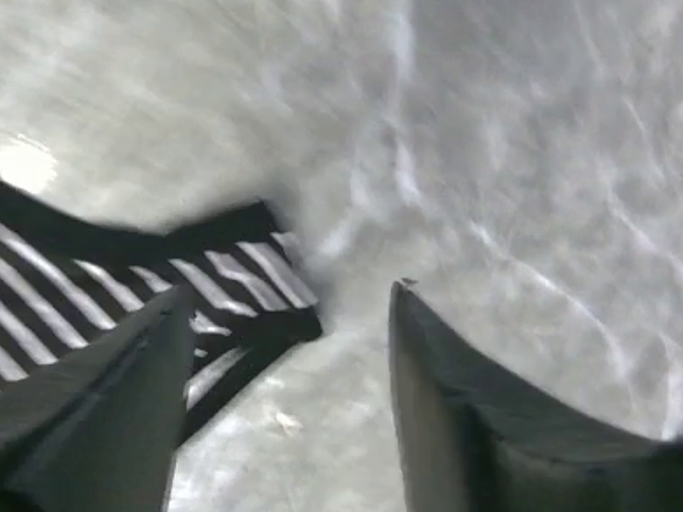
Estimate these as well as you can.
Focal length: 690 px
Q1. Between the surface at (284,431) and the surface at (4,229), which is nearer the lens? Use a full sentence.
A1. In this photo, of the surface at (4,229) and the surface at (284,431), the one closer to the camera is the surface at (4,229).

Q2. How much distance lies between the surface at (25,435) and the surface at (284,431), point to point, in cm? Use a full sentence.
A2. Taking depth into account, the surface at (25,435) and the surface at (284,431) are 17.1 centimeters apart.

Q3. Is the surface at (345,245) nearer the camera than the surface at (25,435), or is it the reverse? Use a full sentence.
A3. Weighing the surface at (345,245) against the surface at (25,435) for camera distance, the nearer is the surface at (25,435).

